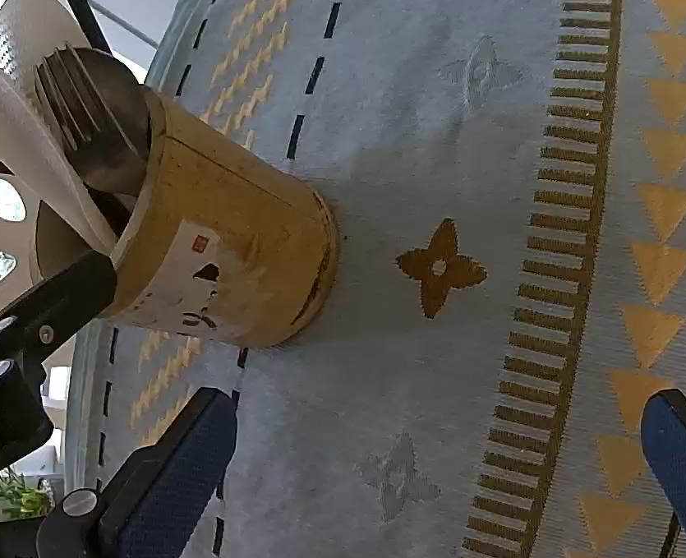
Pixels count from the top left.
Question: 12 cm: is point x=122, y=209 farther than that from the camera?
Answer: Yep

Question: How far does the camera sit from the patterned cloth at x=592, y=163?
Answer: Around 20 cm.

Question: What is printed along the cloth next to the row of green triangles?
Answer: The triangles are yellow-orange rather than green, and beside them runs a brown comb-like stripe with many short bars.

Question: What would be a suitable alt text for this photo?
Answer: A tan container holding a fork and other items stands on a grey patterned cloth, with parts of a gripper at the edges.

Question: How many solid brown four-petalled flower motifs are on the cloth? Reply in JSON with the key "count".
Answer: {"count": 1}

